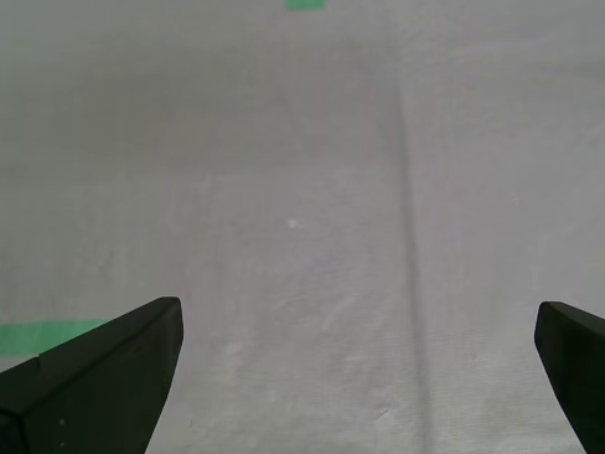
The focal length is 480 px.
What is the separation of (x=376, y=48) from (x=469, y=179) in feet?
0.341

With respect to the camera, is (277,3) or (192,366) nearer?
(192,366)

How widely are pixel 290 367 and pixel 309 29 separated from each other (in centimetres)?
21.6

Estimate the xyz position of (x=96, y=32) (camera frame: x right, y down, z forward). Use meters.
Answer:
(-0.134, -0.127, 0.317)

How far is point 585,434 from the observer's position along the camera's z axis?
0.088 meters

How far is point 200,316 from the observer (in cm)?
28.8

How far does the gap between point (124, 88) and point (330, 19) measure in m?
0.141

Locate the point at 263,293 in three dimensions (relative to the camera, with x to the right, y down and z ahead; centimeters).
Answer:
(-2.3, 4.0, 29.0)

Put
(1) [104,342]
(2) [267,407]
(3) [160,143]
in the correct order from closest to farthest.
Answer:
(1) [104,342]
(2) [267,407]
(3) [160,143]

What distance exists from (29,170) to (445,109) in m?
0.265

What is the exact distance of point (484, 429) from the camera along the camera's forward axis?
0.910 ft

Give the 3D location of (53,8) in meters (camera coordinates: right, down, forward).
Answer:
(-0.163, -0.144, 0.319)

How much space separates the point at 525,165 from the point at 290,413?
211 mm

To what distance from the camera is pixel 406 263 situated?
11.50 inches

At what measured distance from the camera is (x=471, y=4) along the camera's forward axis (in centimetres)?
31.6

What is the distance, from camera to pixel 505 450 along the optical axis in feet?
0.903

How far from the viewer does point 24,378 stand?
6.8 centimetres

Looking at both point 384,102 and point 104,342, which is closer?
point 104,342

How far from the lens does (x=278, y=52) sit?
1.028 ft

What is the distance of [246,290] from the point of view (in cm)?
29.0

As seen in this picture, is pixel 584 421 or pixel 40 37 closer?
pixel 584 421

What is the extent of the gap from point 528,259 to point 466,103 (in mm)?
107

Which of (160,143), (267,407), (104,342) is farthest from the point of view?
(160,143)
